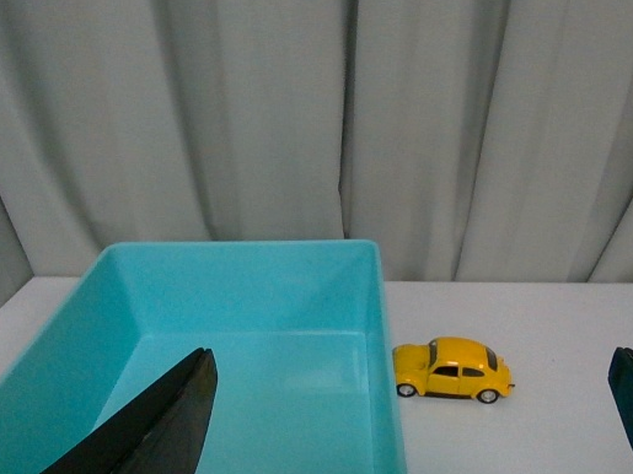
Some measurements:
Q: How far is the toy at pixel (452, 370) in front of your fingers, counting only the direction they point (cm)? Answer in JSON.
A: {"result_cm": 22.3}
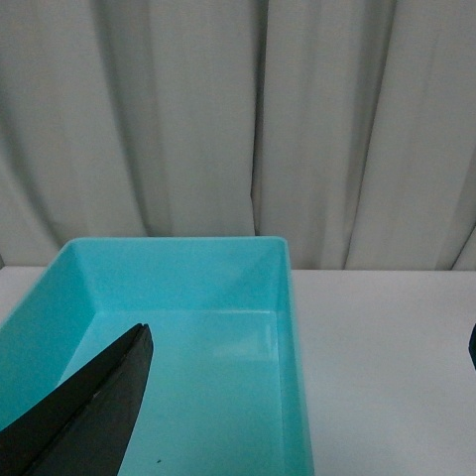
Q: How far is the turquoise bin at pixel (291, 328) in front of your fingers, counting only the direction they point (cm)? Answer in JSON.
A: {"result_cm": 17.2}
